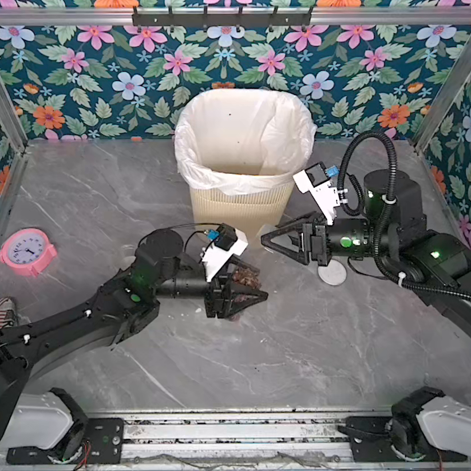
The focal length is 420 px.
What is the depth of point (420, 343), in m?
0.86
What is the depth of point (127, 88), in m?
1.12
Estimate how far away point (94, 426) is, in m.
0.77
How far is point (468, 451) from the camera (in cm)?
56.7
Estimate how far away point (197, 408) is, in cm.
80.3
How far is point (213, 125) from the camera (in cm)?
95.5
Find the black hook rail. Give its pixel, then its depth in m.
(169, 18), 0.935 m
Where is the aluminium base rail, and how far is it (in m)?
(165, 457), 0.736 m
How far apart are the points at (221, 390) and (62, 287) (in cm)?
41.4
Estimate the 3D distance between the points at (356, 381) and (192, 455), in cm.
34.4
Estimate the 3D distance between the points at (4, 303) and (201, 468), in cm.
50.8
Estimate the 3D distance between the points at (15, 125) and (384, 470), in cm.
116.7
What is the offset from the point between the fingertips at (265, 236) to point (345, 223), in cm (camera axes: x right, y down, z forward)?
10.7, -2.6, -6.1
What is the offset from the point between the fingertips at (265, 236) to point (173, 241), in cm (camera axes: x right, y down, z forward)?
-14.5, 0.2, -4.1
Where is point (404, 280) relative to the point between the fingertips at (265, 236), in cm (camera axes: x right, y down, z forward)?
15.3, 3.7, -14.4
